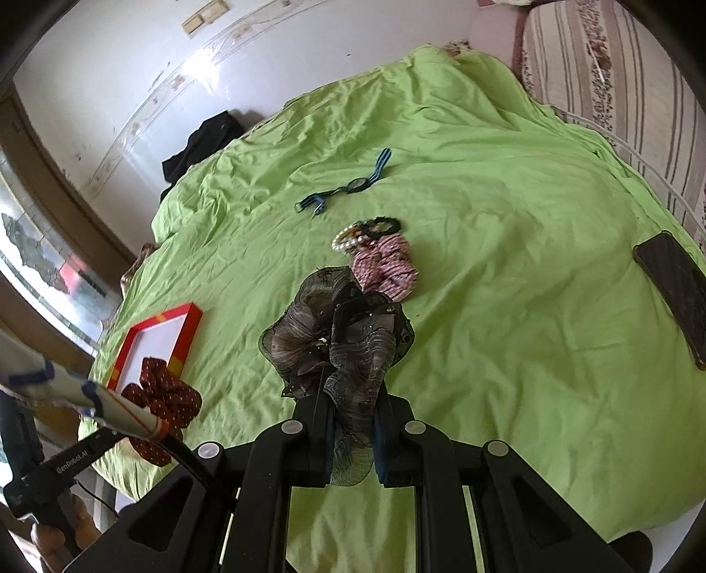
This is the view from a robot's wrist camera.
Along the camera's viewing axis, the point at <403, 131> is 467mm out.
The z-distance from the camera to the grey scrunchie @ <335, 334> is 107mm.
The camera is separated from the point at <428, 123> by 399mm.
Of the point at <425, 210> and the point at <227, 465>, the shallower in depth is the point at <227, 465>.
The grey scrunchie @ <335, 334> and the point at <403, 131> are 528mm apart.
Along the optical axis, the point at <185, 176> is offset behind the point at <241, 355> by 332mm.
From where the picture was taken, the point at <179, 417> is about 196mm away.
